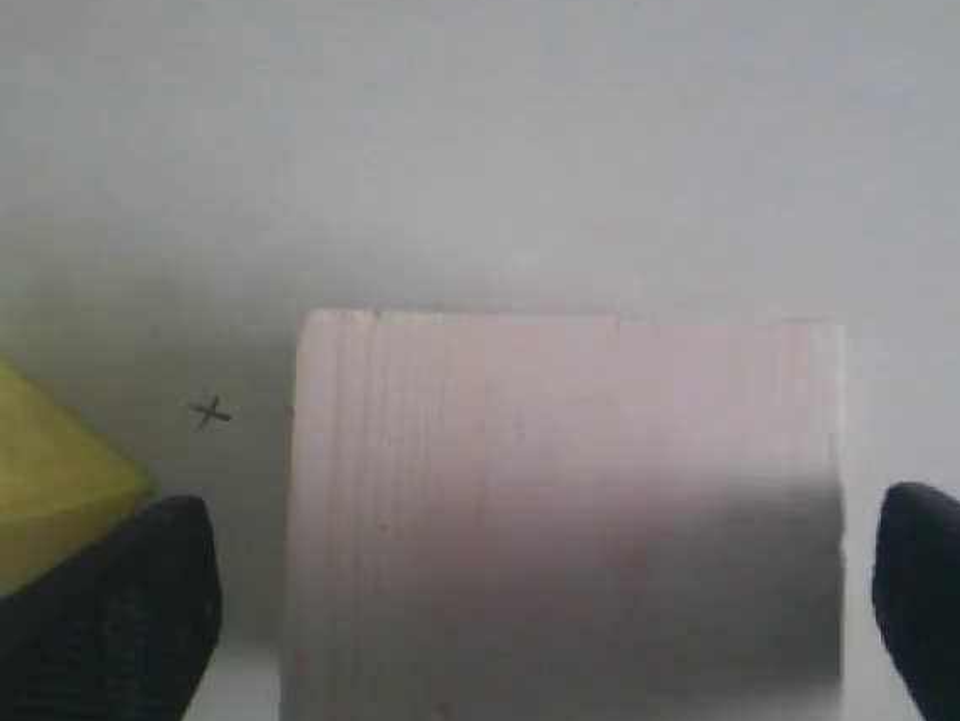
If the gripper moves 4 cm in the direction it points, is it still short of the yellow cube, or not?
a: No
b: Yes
b
